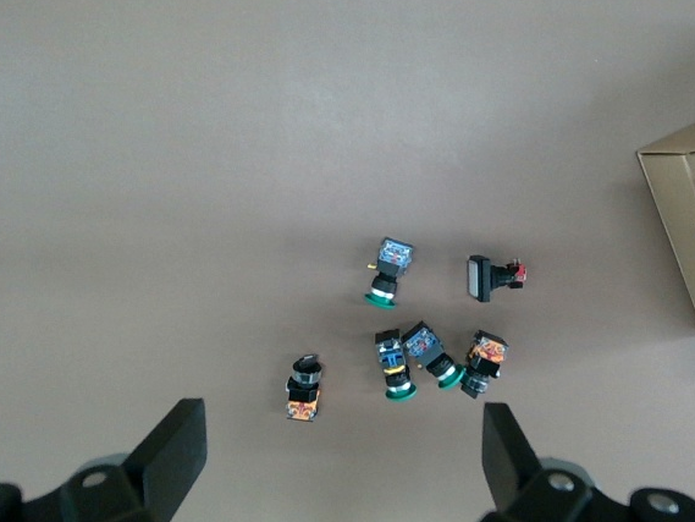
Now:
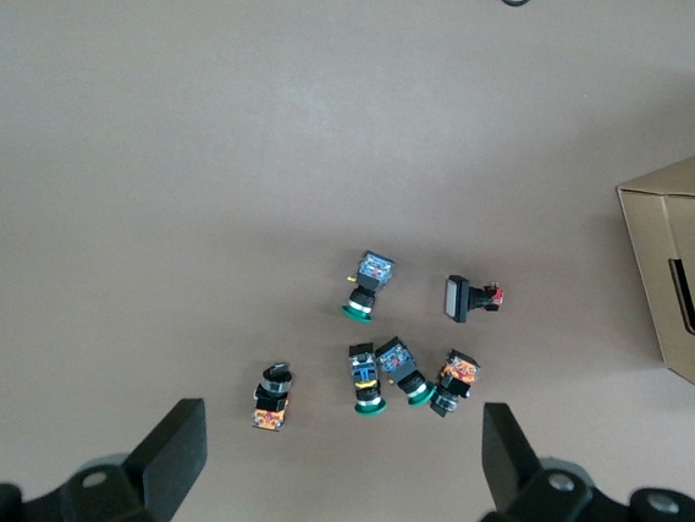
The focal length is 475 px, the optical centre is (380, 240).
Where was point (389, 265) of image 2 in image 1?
[407, 250]
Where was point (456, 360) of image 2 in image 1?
[483, 340]
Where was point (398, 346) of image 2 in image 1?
[424, 330]
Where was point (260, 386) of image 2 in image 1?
[291, 379]
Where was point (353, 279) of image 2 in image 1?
[373, 266]
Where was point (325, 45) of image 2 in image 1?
[327, 37]
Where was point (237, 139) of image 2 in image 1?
[249, 138]
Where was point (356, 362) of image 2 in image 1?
[382, 349]
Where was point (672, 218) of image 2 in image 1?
out of view
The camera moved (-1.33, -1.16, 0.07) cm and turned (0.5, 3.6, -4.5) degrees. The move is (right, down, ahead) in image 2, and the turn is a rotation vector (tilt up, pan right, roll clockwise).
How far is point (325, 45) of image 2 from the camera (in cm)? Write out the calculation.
Same point in image 1: (327, 37)
Lens distortion: small
Without the rotation = (327, 37) rotated by (-0.5, -3.6, 4.5) degrees = (313, 36)
Disparity in x = 313 − 325 = -12 px
Pixels from centre = 313 − 380 = -67 px
Depth = (focal length × move right − pixels from centre × move ahead) / disparity = (475 × (-1.33) − (-67) × 0.07) / (-12) = (-631.75 − (-4.69)) / (-12) = -627.06 / (-12) = 52.3 cm
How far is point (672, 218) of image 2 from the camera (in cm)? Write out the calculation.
Same point in image 1: out of view, so can't triangulate
Estimated depth ≈ 47.1 cm
